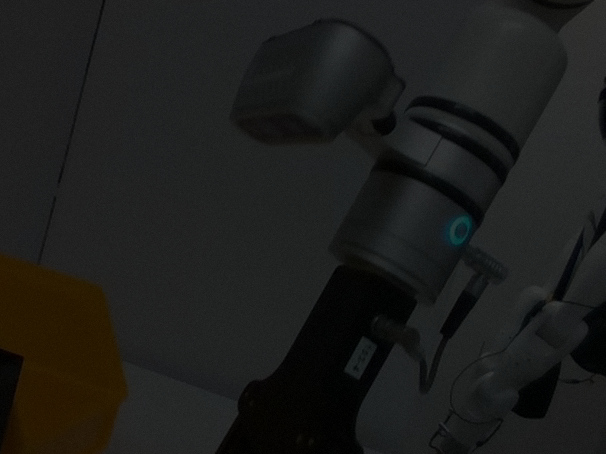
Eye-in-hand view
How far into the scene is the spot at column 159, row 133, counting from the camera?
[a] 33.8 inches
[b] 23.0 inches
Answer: [a]
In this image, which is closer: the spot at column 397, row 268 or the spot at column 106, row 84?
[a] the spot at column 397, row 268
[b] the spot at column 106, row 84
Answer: [a]
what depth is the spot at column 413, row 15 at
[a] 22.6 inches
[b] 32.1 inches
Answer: [b]
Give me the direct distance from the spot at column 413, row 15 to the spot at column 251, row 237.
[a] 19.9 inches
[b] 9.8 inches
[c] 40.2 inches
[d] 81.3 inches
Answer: [b]
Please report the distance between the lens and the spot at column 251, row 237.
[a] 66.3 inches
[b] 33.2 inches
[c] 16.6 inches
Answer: [b]
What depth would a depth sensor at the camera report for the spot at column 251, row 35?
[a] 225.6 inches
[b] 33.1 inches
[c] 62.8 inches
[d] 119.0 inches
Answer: [b]
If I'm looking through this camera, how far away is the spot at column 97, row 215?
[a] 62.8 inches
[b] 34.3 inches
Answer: [b]
